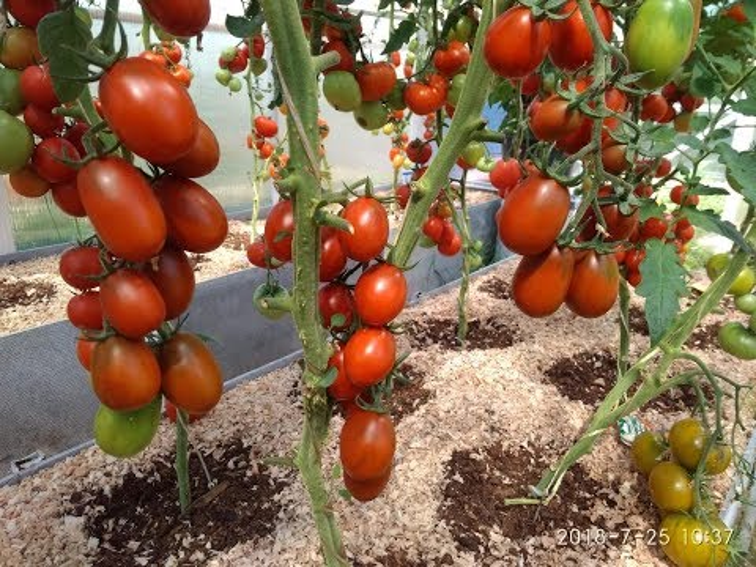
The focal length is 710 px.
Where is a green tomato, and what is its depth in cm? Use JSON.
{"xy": [126, 429], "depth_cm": 59.5}
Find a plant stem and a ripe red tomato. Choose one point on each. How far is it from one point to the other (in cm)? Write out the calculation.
Plant stem: at (183, 462), depth ~ 86.5 cm
Ripe red tomato: at (122, 208), depth ~ 48.5 cm
Offset in the image plane ~ 27.5 cm
Depth offset = 86.5 - 48.5 = 38.0 cm
Total distance = sqrt(offset in the image plane**2 + depth offset**2) = sqrt(27.5**2 + 38.0**2) = 46.9 cm
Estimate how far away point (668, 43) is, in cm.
52.9
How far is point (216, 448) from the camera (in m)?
1.035
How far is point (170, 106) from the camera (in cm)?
47.0
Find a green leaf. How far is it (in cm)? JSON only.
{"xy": [660, 287], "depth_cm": 72.7}
